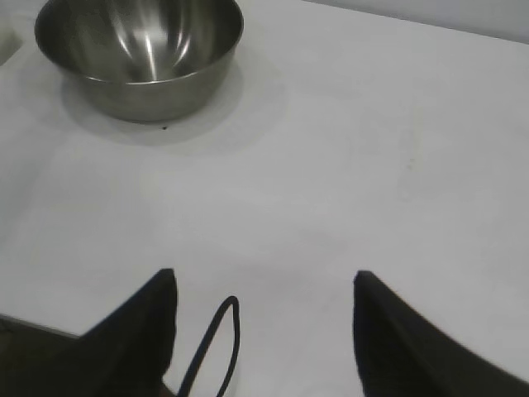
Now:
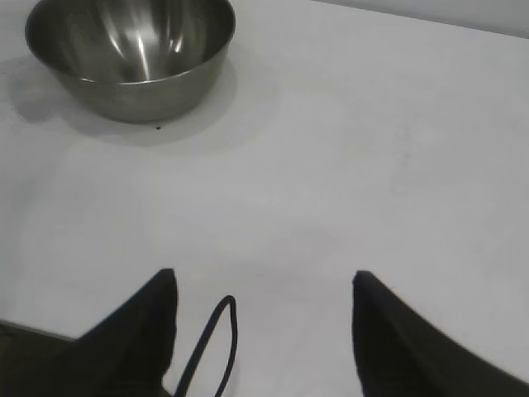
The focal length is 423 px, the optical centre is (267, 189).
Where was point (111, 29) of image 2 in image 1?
[120, 29]
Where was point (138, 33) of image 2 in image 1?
[146, 33]
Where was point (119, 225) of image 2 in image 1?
[123, 223]
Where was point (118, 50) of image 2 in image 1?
[126, 49]
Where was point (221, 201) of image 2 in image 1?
[226, 202]
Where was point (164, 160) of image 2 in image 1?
[169, 159]
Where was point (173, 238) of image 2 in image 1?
[177, 238]
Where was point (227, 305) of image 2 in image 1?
[230, 306]
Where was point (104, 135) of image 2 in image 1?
[110, 133]
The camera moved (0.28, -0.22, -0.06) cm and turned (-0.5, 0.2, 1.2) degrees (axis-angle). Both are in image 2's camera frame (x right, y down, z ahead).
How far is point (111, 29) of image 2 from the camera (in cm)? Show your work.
Same point in image 1: (120, 29)
Lens distortion: small
With the camera's turn undone = (120, 29) rotated by (0.5, -0.2, -1.2) degrees = (114, 28)
Disparity in x = 114 - 111 = 3 px, too small to triangulate
Estimated depth ≈ 53.3 cm
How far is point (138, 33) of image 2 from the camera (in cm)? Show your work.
Same point in image 1: (146, 33)
Lens distortion: small
With the camera's turn undone = (146, 33) rotated by (0.5, -0.2, -1.2) degrees = (141, 31)
Disparity in x = 141 - 138 = 3 px, too small to triangulate
Estimated depth ≈ 54.7 cm
